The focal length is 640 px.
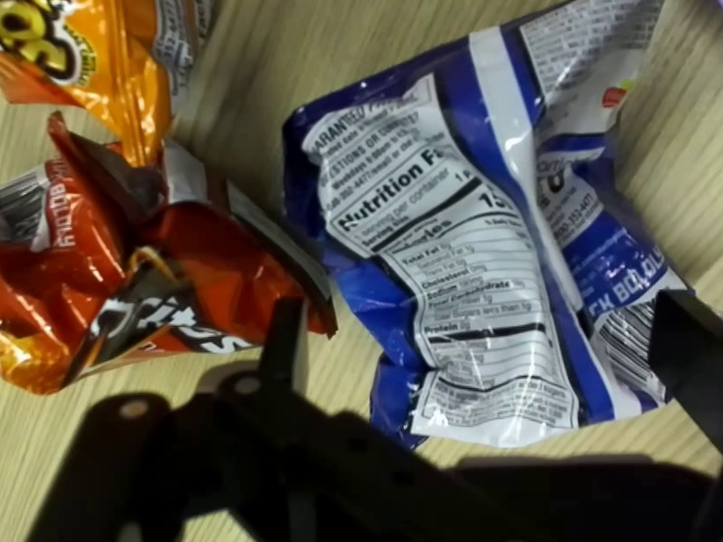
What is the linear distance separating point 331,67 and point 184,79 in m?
0.053

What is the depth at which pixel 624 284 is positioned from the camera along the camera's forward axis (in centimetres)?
18.5

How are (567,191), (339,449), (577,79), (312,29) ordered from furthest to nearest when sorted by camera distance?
(312,29), (567,191), (577,79), (339,449)

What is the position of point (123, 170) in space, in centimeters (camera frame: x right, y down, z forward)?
(-7.3, -3.1, 19.5)

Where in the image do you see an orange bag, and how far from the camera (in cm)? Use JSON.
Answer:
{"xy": [116, 33], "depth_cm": 16.4}

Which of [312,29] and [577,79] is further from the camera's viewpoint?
[312,29]

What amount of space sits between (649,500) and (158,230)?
139mm

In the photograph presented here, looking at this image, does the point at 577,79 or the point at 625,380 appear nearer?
the point at 577,79

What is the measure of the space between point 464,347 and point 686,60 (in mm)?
109

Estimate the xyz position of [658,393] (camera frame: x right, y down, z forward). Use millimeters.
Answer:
(89, 37, 195)

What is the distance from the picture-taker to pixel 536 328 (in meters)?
0.182

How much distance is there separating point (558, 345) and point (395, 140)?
69mm

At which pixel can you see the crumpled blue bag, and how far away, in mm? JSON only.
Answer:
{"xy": [476, 235], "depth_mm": 179}

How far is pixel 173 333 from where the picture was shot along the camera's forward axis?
21.9cm

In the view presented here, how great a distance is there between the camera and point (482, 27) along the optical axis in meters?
0.198

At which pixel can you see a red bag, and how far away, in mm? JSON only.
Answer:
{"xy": [64, 280], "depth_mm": 212}

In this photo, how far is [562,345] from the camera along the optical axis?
169 millimetres

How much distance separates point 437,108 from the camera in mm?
150

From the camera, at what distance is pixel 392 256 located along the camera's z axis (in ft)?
0.620

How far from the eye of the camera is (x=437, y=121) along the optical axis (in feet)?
0.494
